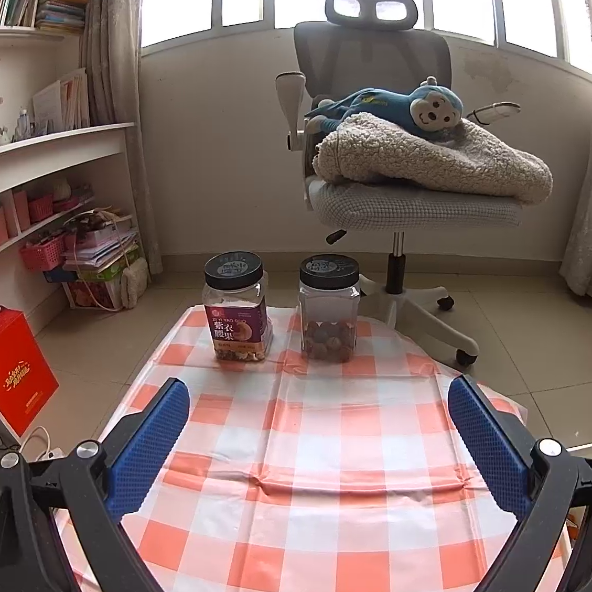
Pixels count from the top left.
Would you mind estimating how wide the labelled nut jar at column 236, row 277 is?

9.7 centimeters

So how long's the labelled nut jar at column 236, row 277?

18.8 centimeters

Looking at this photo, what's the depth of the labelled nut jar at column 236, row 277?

46.6 centimeters

